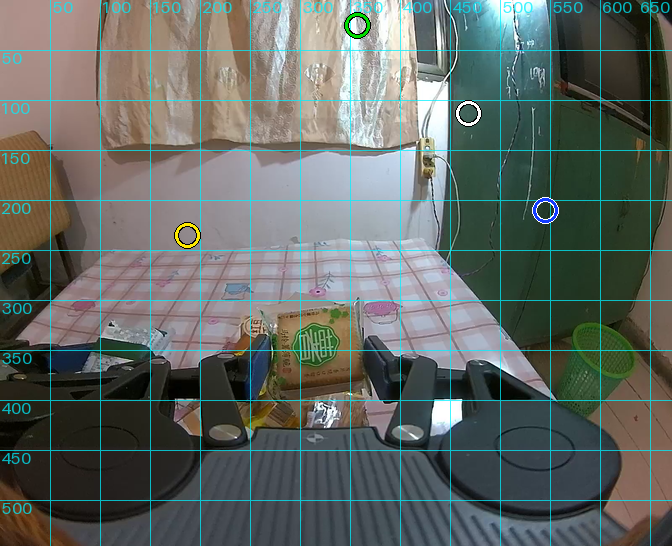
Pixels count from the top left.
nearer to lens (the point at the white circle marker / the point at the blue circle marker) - The point at the blue circle marker
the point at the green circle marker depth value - 870 mm
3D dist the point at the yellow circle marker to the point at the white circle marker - 1163 mm
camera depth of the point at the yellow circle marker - 1172 mm
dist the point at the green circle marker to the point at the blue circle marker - 883 mm
